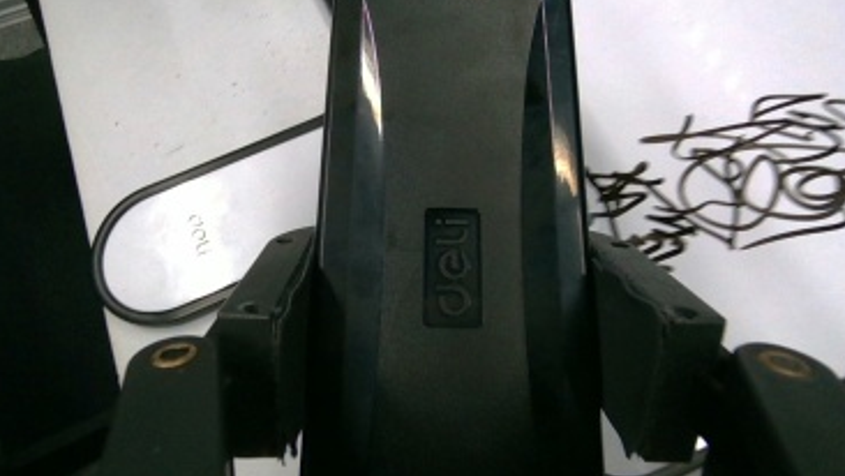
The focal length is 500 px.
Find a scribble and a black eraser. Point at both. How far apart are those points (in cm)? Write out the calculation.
Scribble: pixel (760, 181), depth ≈ 13.7 cm
Black eraser: pixel (449, 239), depth ≈ 7.7 cm
Offset across the image ≈ 9.3 cm
Depth offset = 13.7 - 7.7 = 6.0 cm
Distance = sqrt(offset across the image^2 + depth offset^2) = sqrt(9.3^2 + 6.0^2) = 11.1 cm
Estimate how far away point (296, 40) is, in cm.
16.7
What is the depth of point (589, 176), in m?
0.141
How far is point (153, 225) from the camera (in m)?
0.144
